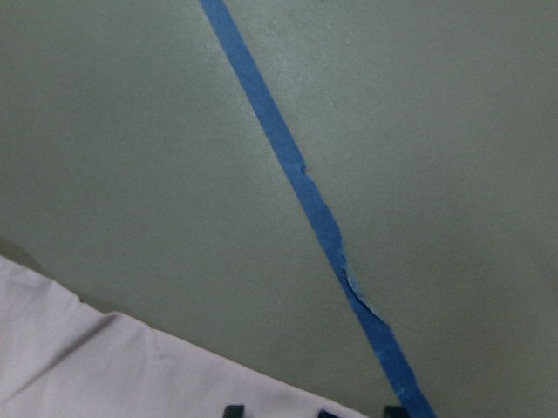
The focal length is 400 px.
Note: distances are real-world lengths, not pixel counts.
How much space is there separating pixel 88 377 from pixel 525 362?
7.02 inches

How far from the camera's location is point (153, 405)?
168 millimetres

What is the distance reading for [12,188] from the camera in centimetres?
19.1

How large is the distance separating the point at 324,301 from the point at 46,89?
0.167 m

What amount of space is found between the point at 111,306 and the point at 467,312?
15.0 centimetres

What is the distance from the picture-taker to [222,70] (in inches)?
7.42

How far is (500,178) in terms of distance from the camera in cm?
16.7

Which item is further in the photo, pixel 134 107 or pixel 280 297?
pixel 134 107

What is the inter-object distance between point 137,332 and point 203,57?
129mm

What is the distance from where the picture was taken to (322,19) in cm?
18.7

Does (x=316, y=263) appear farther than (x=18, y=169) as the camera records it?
No

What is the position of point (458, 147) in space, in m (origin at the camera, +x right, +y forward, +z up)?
(0.075, 0.171, 0.026)

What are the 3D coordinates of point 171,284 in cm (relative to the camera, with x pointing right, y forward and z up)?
(-4.7, 17.5, -3.3)

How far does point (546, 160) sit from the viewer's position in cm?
16.6

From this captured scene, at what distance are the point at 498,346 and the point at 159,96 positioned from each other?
7.12 inches

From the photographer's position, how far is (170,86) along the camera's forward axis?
0.623 feet

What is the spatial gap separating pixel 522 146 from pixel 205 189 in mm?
136

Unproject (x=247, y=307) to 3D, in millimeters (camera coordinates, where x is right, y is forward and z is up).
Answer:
(-14, 170, -42)

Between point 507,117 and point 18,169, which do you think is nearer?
point 507,117

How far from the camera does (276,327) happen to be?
0.550ft

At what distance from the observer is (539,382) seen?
0.505 ft
